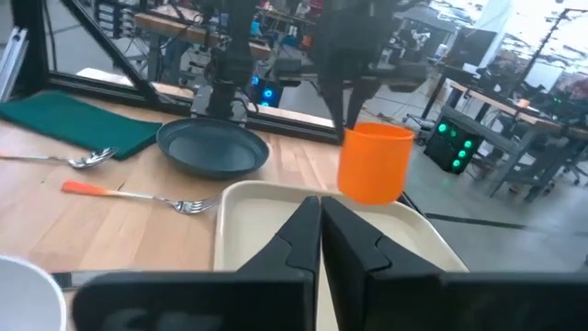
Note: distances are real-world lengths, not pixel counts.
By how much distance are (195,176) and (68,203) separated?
6.78 inches

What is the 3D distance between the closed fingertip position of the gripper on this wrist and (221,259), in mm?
252

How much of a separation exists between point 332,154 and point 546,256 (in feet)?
8.503

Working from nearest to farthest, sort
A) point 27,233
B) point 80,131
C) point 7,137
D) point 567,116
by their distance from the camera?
1. point 27,233
2. point 7,137
3. point 80,131
4. point 567,116

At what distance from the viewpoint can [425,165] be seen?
330.2 cm

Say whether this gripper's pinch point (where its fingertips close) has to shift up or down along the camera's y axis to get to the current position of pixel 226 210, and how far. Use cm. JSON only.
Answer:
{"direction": "down", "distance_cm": 4.5}

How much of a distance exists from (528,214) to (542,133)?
807mm

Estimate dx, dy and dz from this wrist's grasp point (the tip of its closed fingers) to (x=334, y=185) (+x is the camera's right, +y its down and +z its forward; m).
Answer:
(0.072, 0.024, 0.476)

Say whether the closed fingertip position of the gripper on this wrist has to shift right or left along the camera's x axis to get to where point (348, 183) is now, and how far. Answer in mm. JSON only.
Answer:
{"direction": "right", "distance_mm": 59}

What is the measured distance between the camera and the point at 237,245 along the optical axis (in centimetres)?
37.7

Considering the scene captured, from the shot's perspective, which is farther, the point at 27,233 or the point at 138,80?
the point at 138,80

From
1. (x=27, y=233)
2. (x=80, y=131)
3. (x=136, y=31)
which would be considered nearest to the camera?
(x=27, y=233)

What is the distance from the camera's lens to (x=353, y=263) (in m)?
0.069

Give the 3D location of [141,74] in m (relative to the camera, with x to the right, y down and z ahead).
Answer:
(-0.326, -0.193, 0.635)

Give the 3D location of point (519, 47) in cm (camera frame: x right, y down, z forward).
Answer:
(265.2, -135.9, 343.3)

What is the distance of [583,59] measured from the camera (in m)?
3.126

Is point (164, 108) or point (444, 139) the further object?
point (444, 139)

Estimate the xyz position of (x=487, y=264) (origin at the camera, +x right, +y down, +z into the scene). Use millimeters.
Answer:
(1329, 689, 2009)

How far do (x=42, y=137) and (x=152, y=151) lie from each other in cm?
16.0

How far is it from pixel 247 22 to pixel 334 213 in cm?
60.3

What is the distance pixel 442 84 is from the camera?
150.64 inches

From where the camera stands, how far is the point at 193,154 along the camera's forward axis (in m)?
0.519

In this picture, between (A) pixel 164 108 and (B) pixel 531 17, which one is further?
(B) pixel 531 17

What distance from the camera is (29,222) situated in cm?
32.3

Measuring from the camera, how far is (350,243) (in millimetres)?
72

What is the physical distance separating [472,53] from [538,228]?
82.87 inches

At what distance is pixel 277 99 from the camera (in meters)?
2.767
